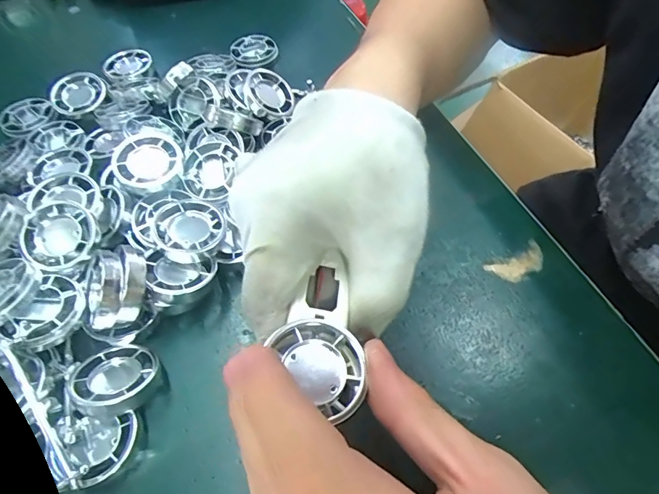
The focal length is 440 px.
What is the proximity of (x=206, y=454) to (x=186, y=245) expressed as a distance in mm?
102

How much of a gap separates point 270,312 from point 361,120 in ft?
0.288

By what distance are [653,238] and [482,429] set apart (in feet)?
0.439

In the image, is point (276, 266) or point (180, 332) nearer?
point (276, 266)

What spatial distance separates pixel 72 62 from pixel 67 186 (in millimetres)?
353

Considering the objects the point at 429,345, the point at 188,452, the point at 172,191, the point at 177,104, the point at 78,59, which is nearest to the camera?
the point at 188,452

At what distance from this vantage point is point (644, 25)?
24.3cm

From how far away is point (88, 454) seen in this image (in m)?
0.203

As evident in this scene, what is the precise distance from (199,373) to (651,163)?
0.835 ft

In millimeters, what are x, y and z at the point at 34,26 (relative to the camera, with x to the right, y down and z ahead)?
(-325, -243, 490)

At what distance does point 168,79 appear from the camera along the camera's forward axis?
0.314 meters

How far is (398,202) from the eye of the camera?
0.176m

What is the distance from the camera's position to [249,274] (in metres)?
0.170

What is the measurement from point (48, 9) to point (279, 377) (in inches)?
21.37

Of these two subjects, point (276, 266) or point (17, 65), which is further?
point (17, 65)

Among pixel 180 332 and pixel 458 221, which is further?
pixel 458 221

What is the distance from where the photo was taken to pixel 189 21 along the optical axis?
0.473m

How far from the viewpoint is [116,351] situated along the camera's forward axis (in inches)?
8.64

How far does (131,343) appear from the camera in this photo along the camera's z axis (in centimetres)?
22.4

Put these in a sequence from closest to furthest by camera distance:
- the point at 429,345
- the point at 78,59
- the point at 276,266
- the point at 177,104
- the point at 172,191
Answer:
1. the point at 276,266
2. the point at 429,345
3. the point at 172,191
4. the point at 177,104
5. the point at 78,59

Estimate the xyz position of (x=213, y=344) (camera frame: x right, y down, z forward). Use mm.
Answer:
(-61, 51, 232)

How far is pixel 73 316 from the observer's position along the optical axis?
0.705 feet

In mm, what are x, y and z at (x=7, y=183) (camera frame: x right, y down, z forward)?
(-203, -40, 280)
